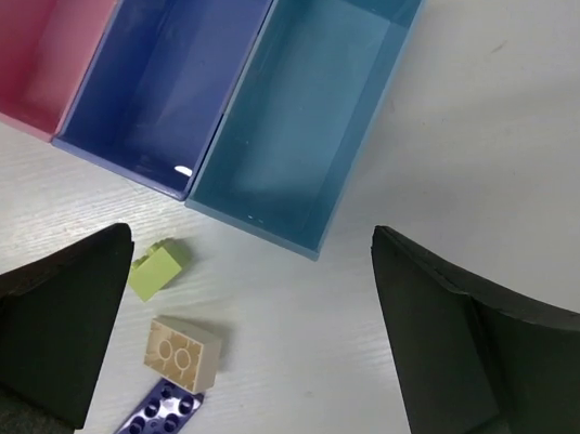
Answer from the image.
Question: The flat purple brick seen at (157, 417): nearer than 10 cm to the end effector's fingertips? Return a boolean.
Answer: False

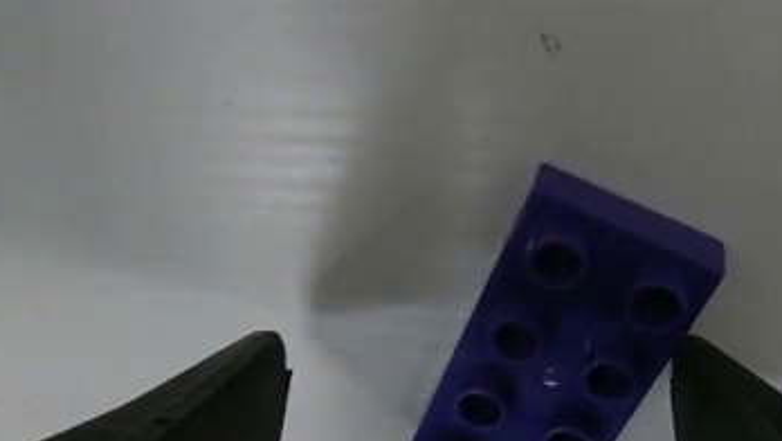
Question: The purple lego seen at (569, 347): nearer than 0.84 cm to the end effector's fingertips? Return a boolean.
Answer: False

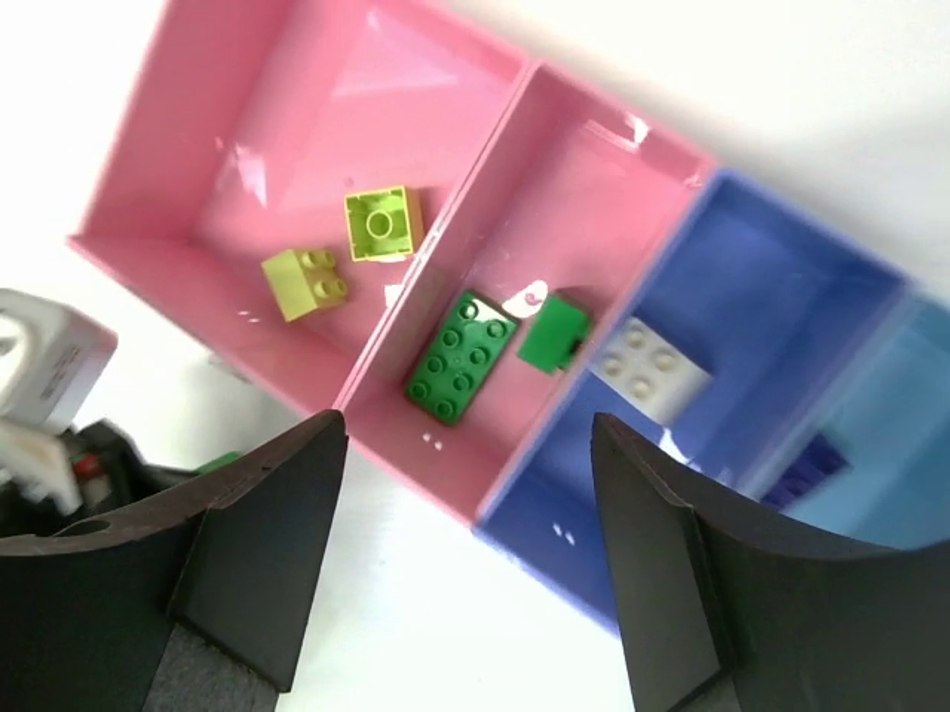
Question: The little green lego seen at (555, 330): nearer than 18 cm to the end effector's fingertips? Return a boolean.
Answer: True

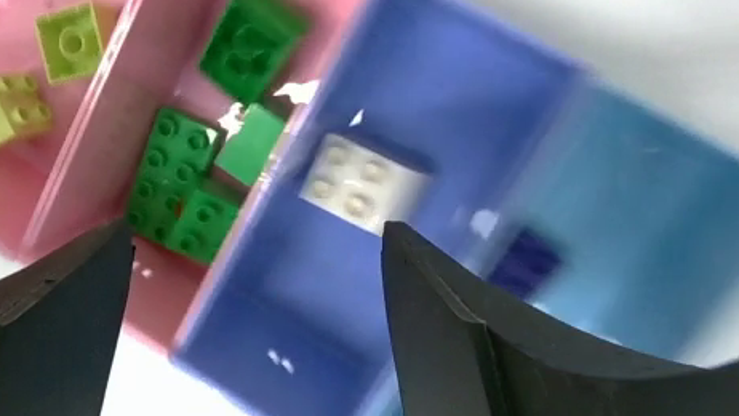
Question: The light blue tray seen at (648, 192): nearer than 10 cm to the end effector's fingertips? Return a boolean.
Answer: False

